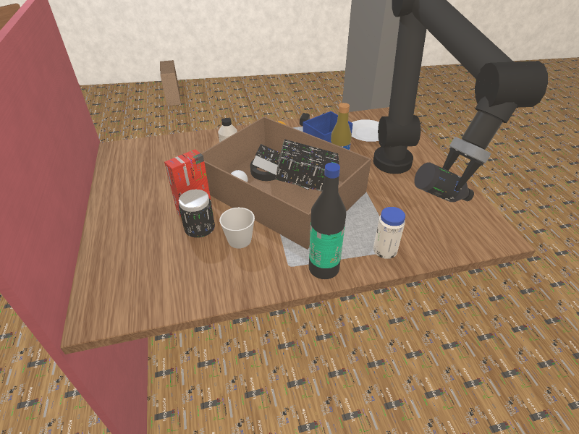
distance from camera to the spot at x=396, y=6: 1057 mm.
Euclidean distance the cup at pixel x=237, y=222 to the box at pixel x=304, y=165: 231 mm.
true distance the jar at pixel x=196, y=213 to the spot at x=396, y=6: 751 mm.
